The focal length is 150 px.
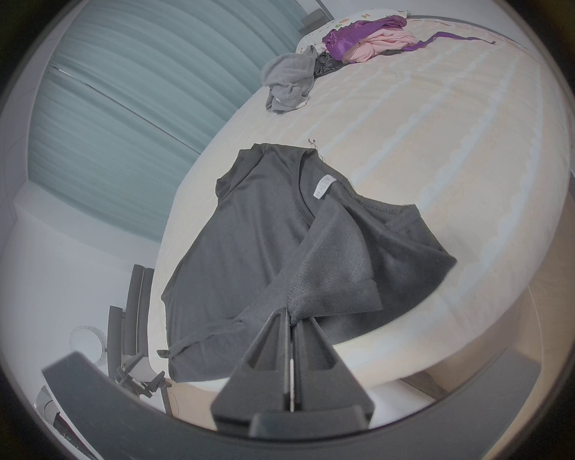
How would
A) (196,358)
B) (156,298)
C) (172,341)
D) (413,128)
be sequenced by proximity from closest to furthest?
(413,128), (196,358), (172,341), (156,298)

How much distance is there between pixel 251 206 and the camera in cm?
27.2

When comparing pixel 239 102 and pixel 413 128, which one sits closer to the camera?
pixel 413 128

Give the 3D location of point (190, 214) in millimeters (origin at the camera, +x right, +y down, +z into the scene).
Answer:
(-380, -60, 549)

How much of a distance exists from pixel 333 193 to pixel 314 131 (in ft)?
0.537

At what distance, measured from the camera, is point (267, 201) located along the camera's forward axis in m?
0.248

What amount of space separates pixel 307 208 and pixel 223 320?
21.0cm

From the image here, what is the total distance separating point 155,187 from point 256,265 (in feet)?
6.684

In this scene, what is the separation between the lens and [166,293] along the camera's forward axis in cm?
41.6

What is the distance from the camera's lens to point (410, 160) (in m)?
0.133

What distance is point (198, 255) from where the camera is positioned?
0.351 metres

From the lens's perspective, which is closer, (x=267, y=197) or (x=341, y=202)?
(x=341, y=202)

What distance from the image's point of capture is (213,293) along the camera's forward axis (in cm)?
25.4

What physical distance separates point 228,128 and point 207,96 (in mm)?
670

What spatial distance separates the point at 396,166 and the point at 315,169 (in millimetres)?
102

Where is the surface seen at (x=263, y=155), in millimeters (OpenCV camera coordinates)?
(-50, -160, 315)

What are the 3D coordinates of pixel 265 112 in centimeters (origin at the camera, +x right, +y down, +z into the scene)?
(-7.7, -42.1, 47.4)

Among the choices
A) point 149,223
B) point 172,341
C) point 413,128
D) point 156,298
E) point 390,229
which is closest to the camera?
point 390,229

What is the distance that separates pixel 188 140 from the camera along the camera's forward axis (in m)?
1.236

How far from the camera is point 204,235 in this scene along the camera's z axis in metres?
0.365

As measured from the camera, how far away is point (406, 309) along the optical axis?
0.096m

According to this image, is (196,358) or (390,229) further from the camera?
(196,358)

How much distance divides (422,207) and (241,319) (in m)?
0.243
